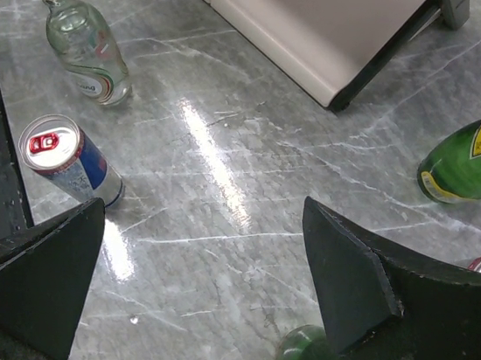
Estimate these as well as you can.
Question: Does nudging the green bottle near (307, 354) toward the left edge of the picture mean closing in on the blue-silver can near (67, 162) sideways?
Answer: yes

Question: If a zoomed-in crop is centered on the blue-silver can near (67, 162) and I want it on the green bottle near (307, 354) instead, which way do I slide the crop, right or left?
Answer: right

